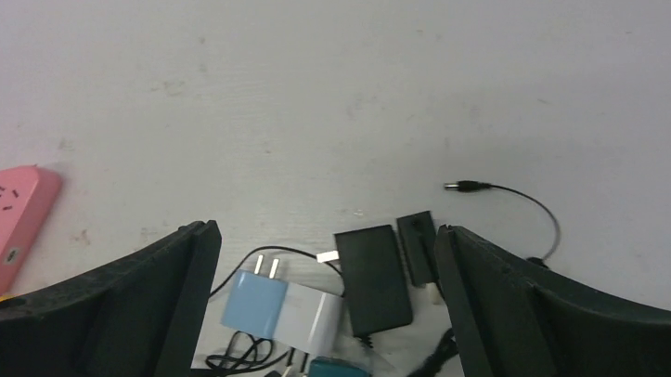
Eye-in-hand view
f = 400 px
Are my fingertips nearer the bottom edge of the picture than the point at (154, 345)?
no
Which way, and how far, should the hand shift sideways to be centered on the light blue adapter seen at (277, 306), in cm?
left by 3.7 cm
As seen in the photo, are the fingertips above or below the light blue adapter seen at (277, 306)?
above
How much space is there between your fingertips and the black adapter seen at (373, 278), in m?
0.147 m
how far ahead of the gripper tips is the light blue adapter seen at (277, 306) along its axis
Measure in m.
0.036 m
